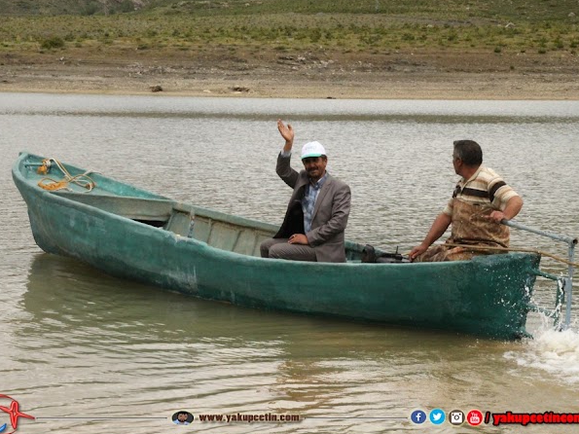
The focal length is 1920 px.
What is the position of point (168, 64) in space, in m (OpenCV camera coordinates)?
(-4.38, -5.52, 69.65)

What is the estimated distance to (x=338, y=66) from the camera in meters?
69.5

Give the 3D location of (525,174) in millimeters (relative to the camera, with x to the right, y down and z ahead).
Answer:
(4100, -734, 33322)

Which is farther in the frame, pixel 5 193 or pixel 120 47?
pixel 120 47

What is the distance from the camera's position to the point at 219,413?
1158cm

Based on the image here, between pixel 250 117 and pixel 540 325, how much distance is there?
38381 mm

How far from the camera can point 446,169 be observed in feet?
112

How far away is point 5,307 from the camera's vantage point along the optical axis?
16164 millimetres

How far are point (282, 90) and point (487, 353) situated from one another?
166 ft

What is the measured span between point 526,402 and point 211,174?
19933mm

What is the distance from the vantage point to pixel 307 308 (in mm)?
15165

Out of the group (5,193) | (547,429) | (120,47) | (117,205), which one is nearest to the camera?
(547,429)

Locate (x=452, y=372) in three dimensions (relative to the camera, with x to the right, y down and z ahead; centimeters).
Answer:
(112, 107, 1321)

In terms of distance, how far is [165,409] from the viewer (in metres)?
11.7

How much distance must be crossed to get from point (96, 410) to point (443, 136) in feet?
113

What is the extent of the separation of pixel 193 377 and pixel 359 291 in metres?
2.19

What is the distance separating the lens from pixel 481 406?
39.4 feet

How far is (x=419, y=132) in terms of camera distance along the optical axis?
47074 millimetres

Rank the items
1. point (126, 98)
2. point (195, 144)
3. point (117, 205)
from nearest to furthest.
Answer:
point (117, 205)
point (195, 144)
point (126, 98)

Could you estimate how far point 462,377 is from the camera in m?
13.0

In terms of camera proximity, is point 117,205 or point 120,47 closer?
point 117,205

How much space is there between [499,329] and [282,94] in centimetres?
4959

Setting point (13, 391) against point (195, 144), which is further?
point (195, 144)
